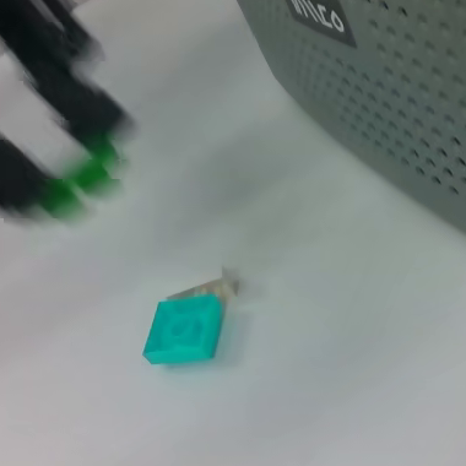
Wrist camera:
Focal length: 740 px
Question: Please work out how wide the teal block is. [inches]
Answer: roughly 1.3 inches

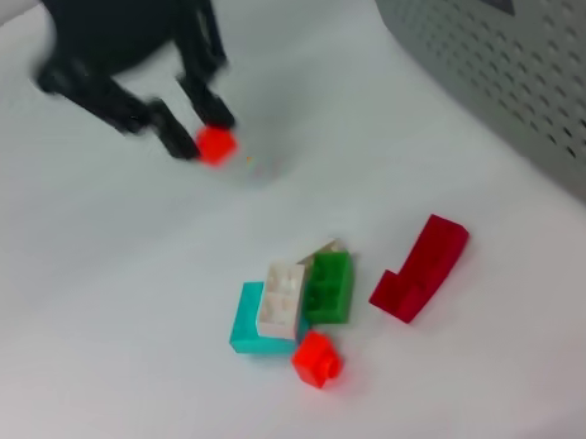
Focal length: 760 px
Question: Please work out how wide the green block at [328, 291] is. [inches]
Answer: roughly 0.8 inches

